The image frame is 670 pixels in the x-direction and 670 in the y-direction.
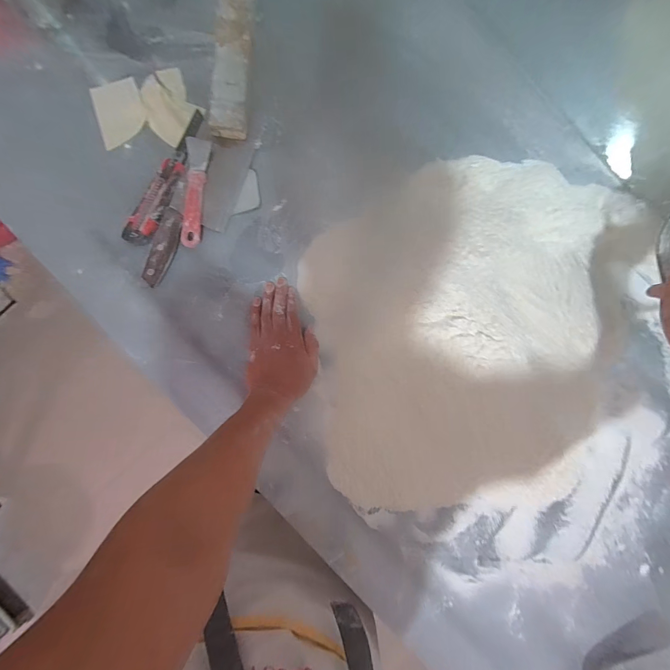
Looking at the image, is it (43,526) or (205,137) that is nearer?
(205,137)

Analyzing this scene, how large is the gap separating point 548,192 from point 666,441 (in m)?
0.49

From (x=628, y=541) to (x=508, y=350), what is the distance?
1.478 ft

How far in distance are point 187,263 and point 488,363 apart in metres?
0.48

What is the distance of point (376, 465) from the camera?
52.7 cm

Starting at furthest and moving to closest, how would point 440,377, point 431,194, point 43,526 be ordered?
1. point 43,526
2. point 431,194
3. point 440,377

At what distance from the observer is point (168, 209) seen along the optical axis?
0.51m

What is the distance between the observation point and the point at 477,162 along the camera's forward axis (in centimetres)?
54.5

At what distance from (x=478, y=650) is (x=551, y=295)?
23.70 inches

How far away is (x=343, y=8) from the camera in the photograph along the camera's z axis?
54.2 centimetres

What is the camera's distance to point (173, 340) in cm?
52.9

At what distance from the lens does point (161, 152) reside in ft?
1.73

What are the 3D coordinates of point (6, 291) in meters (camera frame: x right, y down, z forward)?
(-1.317, -0.176, 1.320)

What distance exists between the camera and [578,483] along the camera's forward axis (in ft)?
1.85

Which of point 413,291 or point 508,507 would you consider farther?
point 508,507

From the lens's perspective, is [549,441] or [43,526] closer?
[549,441]

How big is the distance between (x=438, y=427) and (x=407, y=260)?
25.8cm

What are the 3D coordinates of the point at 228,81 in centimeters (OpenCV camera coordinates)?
(-16.2, -38.7, 50.2)

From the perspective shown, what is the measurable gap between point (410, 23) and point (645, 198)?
494 millimetres

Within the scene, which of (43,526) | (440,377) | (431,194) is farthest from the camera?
(43,526)

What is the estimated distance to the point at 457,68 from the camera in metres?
0.55

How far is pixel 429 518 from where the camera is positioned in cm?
54.8

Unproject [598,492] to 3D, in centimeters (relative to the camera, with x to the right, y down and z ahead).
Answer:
(45.7, 27.3, 57.1)
